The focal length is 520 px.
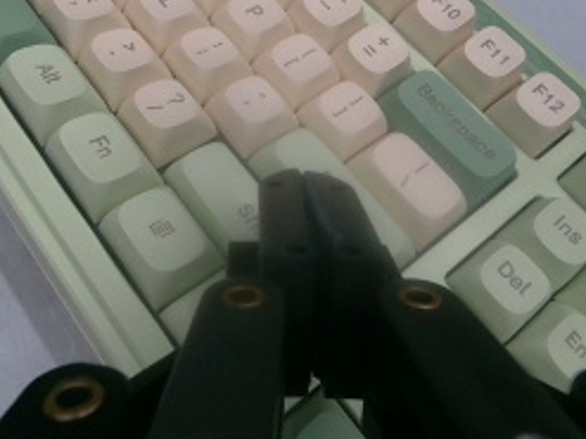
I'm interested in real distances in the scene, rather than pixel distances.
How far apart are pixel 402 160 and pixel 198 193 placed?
0.161 feet

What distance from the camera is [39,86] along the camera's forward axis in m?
0.111

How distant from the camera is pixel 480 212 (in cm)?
13.0

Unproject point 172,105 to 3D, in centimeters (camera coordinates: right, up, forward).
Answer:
(-2.8, 2.6, 11.7)

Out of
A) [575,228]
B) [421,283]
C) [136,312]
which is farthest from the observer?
[575,228]

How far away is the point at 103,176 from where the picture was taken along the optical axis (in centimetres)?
10.5

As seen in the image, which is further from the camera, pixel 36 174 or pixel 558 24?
pixel 558 24

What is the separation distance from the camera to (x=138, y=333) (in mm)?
100

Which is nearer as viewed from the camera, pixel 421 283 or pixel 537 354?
pixel 421 283

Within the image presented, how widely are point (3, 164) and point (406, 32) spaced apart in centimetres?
11.2

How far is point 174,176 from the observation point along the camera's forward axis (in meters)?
0.112

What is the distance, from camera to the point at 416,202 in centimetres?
12.0

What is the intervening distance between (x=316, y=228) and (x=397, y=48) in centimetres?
7.5

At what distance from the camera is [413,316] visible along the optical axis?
0.070 m

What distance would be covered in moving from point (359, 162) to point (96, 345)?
0.235 ft

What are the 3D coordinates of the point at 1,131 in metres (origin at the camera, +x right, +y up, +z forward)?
(-0.066, 0.020, 0.112)

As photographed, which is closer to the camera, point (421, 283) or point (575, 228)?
point (421, 283)

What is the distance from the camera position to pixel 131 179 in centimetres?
10.7

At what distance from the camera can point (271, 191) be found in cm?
9.4

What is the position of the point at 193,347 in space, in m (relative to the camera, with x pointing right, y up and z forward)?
(-0.012, -0.016, 0.063)

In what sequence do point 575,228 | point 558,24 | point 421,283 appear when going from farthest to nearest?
point 558,24 > point 575,228 > point 421,283

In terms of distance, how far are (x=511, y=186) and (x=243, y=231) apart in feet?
0.244

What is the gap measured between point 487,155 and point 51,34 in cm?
11.2
